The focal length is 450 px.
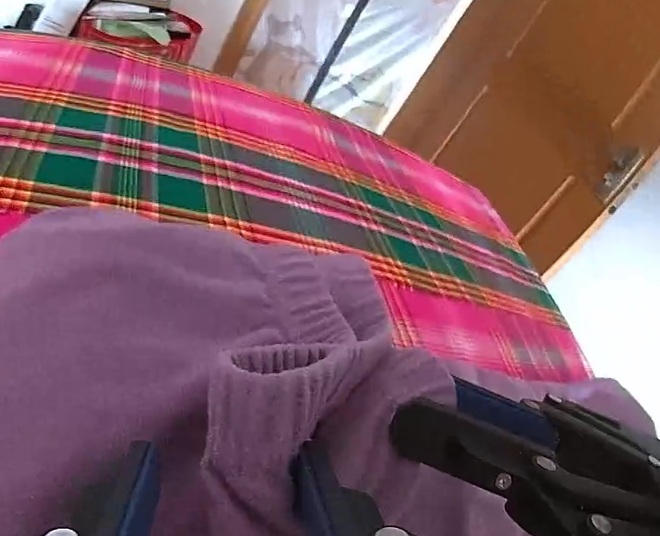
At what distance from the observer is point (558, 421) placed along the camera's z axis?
0.150m

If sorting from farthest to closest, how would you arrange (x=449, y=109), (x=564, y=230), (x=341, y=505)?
(x=449, y=109), (x=564, y=230), (x=341, y=505)

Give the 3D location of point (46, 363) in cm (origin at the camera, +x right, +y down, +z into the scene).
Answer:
(-8.5, 2.7, 11.4)

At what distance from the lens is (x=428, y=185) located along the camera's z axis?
58.0 centimetres

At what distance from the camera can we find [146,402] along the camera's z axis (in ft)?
0.399

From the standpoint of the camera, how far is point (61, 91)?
30.4 cm

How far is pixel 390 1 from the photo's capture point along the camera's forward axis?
148.6cm

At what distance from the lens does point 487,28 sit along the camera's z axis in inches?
56.17

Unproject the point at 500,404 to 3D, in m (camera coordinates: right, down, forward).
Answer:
(0.062, 0.045, 0.147)

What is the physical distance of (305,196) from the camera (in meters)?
0.366

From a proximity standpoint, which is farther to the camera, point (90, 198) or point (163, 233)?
point (90, 198)

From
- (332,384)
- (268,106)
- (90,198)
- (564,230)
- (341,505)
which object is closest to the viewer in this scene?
(341,505)

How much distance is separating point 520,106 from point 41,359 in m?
1.442

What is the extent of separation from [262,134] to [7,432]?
36.5 cm

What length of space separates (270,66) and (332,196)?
4.457ft

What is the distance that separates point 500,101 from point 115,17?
113.9cm

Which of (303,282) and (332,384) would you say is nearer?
(332,384)

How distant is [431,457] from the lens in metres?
0.122

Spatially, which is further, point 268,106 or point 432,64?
point 432,64

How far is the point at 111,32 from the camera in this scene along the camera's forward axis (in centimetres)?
84.0

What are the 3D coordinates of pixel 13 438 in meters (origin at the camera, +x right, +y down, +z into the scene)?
(-0.086, 0.046, 0.095)

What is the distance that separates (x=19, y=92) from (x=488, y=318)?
447mm

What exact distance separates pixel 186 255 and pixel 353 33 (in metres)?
1.658
